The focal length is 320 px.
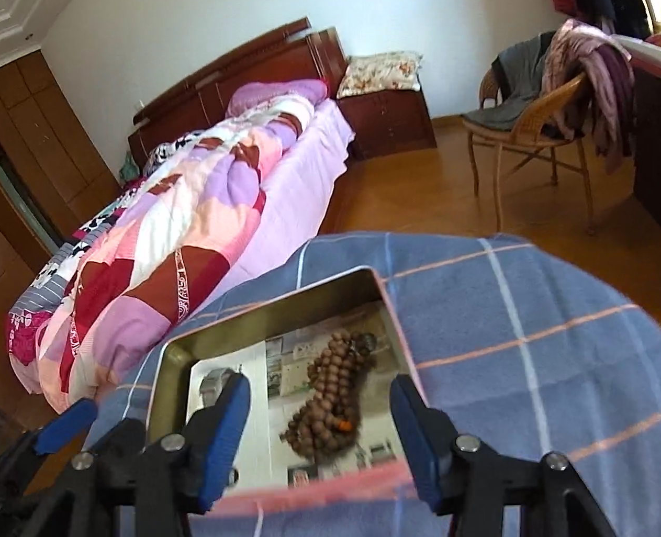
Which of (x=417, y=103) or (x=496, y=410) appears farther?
(x=417, y=103)

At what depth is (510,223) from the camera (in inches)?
45.37

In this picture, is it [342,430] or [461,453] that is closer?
[461,453]

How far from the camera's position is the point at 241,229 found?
0.766 metres

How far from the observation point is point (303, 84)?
1705 millimetres

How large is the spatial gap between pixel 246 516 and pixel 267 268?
0.770 metres

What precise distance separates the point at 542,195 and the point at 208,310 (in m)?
1.441

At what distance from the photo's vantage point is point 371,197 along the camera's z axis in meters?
1.675

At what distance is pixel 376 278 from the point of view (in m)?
0.232

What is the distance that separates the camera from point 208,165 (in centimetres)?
89.9

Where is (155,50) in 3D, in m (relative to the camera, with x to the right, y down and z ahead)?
(-1.431, -1.910, 1.952)

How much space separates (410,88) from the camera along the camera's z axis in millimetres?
1604

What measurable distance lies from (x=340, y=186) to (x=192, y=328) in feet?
5.532

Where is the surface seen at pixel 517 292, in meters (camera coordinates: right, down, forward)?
(0.144, 0.015, 0.216)

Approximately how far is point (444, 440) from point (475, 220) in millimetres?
1341

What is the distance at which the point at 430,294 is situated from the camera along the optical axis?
24.9 centimetres

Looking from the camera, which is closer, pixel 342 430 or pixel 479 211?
pixel 342 430

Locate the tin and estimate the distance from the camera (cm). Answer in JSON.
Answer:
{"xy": [178, 357], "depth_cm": 26.5}
